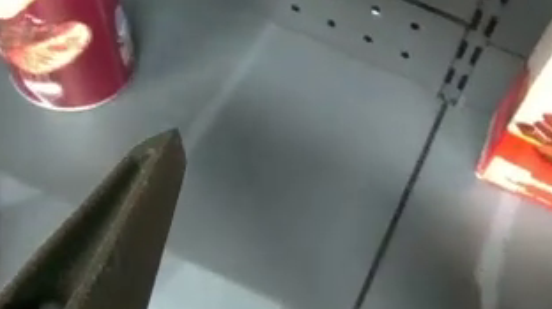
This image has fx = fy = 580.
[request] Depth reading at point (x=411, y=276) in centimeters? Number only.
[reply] 30.8
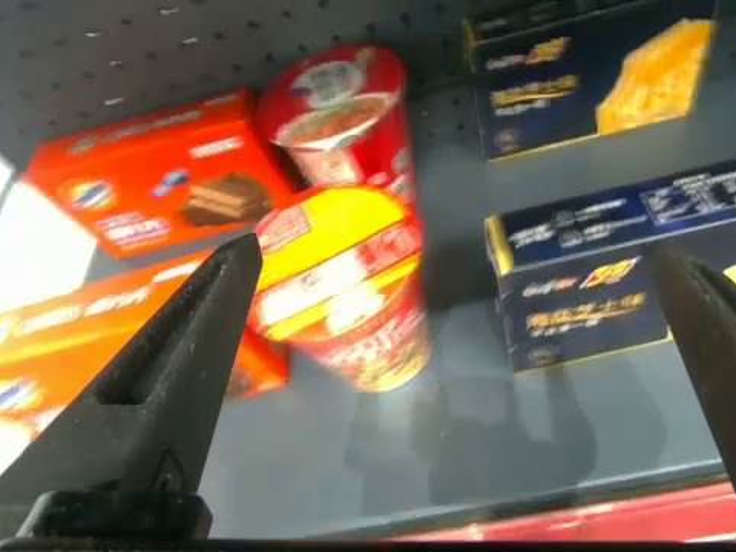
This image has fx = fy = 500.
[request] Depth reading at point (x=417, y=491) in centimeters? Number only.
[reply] 28.0
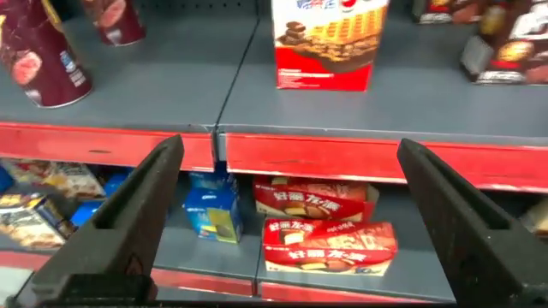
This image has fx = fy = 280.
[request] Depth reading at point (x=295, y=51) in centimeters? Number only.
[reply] 29.1
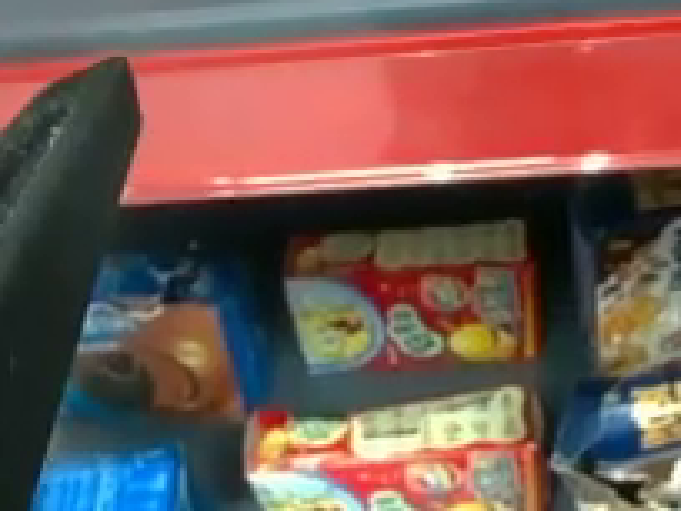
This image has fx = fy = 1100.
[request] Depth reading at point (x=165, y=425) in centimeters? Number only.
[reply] 72.9
